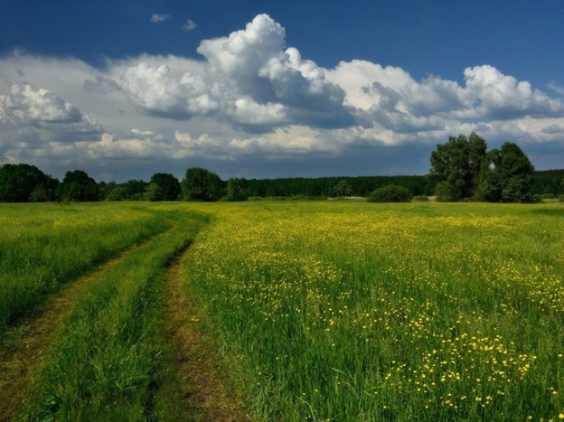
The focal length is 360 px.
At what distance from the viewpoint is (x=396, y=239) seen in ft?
54.2

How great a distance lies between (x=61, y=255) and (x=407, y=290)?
39.1 feet

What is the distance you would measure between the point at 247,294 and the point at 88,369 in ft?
13.1

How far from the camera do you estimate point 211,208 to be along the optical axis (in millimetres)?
47875

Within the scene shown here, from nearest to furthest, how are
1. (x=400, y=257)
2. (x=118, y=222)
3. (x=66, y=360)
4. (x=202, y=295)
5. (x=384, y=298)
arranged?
1. (x=66, y=360)
2. (x=384, y=298)
3. (x=202, y=295)
4. (x=400, y=257)
5. (x=118, y=222)

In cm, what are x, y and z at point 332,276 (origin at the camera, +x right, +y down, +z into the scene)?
(136, 176, 972)

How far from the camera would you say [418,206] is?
5269 centimetres

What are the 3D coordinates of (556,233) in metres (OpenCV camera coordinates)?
(14.41, 1.19, 18.83)

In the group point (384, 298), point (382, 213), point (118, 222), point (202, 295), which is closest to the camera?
point (384, 298)

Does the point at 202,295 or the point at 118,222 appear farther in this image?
the point at 118,222

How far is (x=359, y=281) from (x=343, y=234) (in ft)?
29.7

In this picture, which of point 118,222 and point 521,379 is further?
point 118,222

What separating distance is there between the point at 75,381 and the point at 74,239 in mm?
12760

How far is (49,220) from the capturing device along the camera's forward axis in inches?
1001

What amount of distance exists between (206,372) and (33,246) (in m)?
11.8

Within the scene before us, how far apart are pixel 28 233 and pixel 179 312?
12.2 m

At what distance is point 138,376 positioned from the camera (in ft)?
18.0

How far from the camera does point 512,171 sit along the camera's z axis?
75.3 m

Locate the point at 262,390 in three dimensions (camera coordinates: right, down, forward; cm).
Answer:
(-27, 254, 505)

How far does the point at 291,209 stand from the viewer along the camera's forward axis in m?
47.4

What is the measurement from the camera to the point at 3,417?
4703 mm

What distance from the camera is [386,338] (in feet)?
19.6

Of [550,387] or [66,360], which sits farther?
[66,360]
